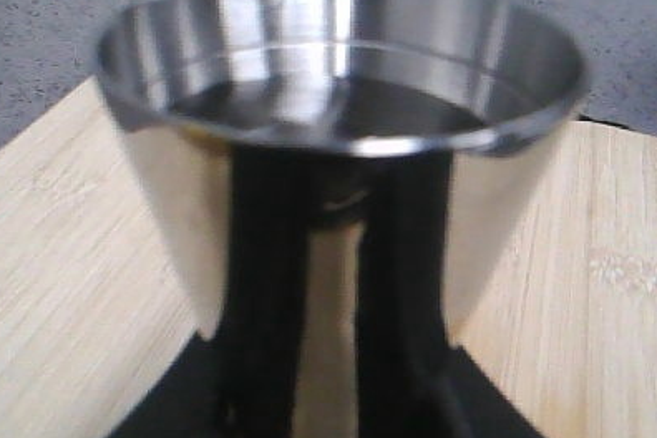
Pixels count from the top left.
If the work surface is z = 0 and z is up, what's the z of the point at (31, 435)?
About 0.018 metres.
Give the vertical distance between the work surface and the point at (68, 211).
About 0.018 metres.
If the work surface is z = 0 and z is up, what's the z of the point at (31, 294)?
About 0.018 metres.
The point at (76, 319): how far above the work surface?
About 0.018 metres.
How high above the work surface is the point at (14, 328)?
About 0.018 metres.
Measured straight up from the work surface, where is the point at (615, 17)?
About 0.000 metres.
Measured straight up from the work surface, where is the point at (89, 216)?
About 0.018 metres.
